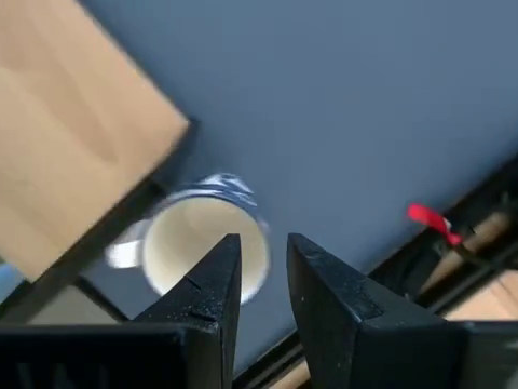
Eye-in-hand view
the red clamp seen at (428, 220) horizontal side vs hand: right
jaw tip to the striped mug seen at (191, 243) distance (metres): 0.13
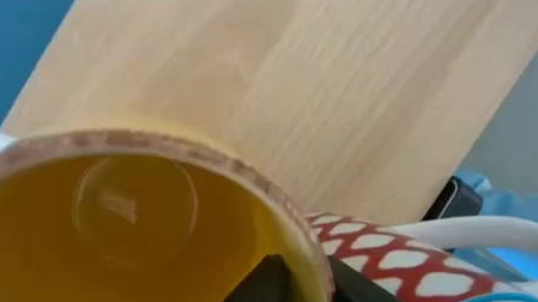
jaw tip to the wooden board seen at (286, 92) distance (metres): 0.09
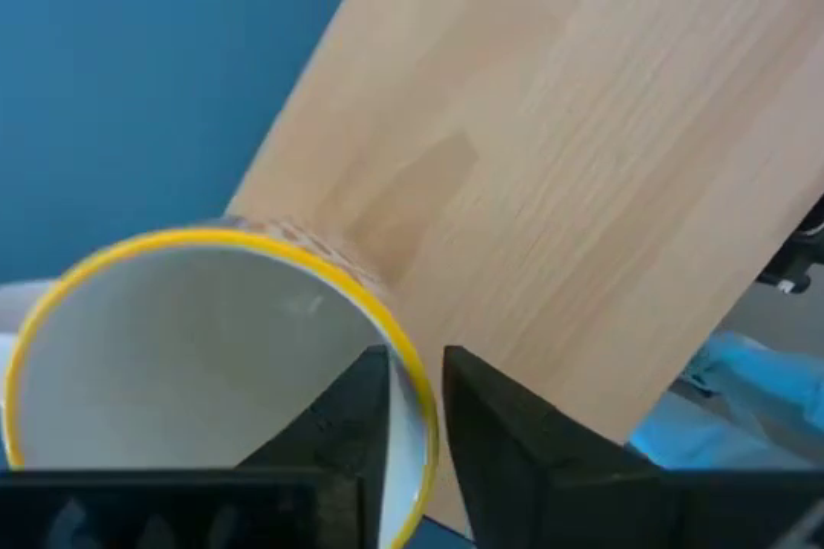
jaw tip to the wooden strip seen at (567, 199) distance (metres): 0.11
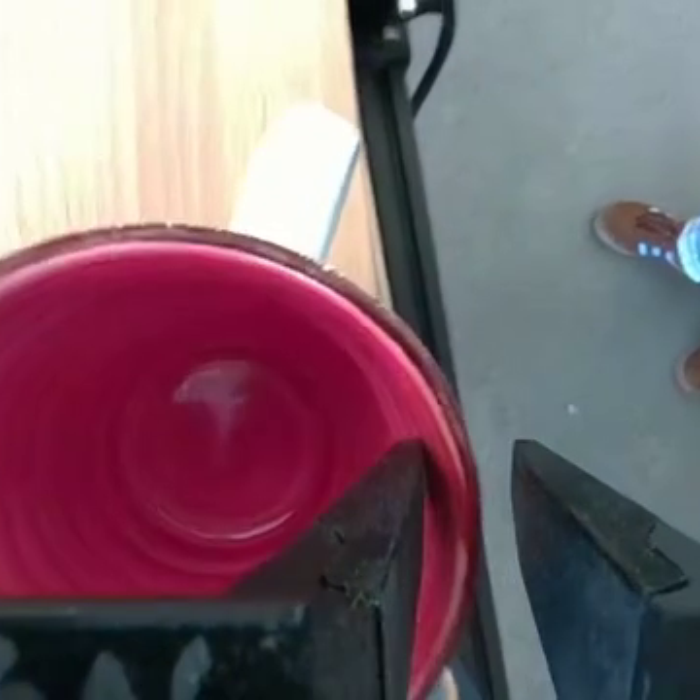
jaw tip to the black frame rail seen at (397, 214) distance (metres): 0.14
